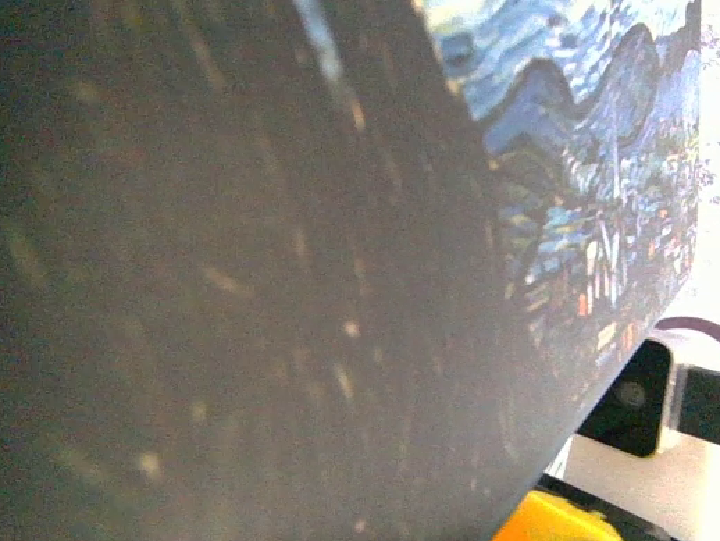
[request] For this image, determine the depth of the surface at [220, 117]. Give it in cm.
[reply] Approximately 4.0 cm.
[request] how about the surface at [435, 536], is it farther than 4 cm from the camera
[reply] yes
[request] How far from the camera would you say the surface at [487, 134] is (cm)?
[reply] It's 6.5 cm away.
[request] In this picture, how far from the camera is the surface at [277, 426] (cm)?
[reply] Its depth is about 4.6 cm.
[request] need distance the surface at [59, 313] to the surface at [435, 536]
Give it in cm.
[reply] Estimated: 4.7 cm.
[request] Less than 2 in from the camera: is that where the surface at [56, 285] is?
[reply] yes
